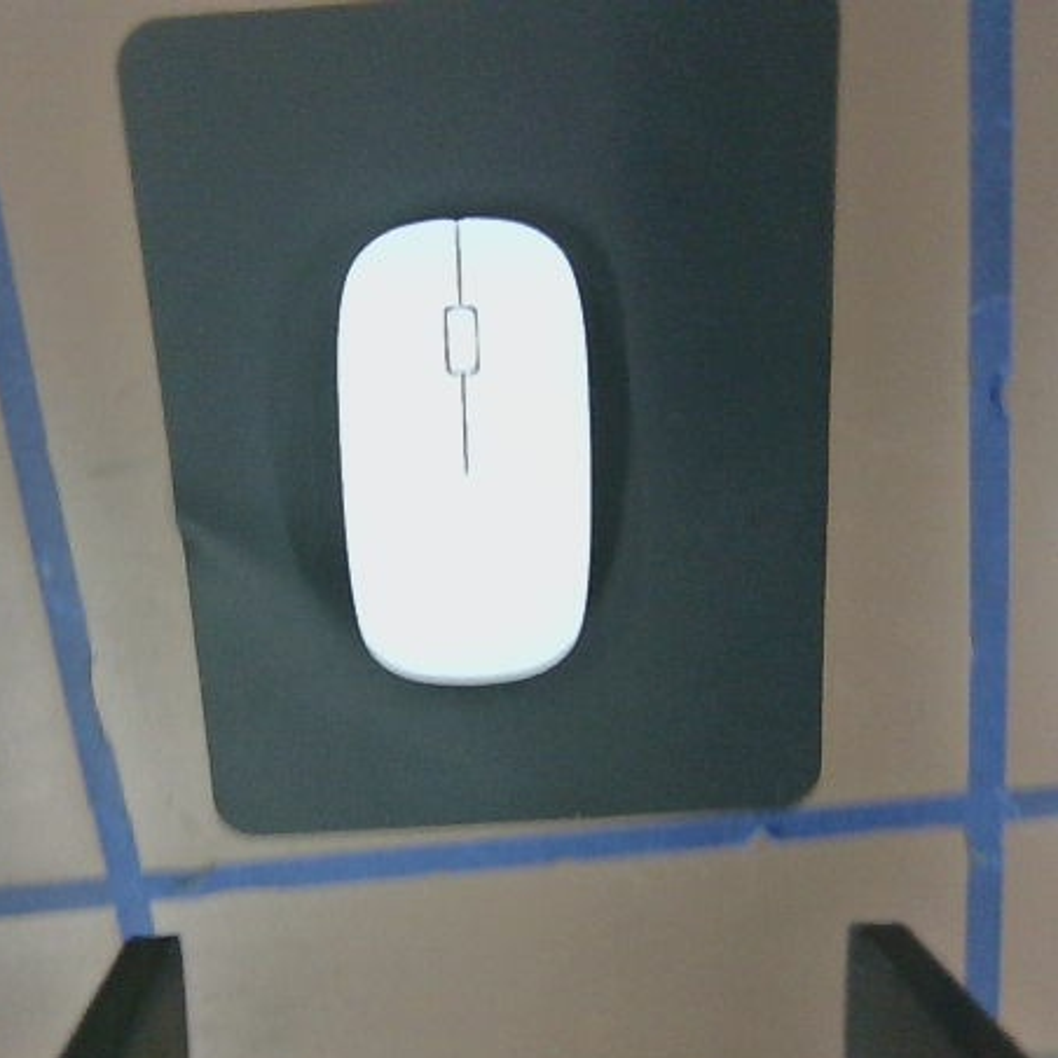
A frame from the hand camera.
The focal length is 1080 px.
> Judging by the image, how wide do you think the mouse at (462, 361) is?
~5.9 cm
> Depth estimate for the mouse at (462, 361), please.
~24.7 cm
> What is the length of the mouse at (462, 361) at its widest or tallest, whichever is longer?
~11.3 cm
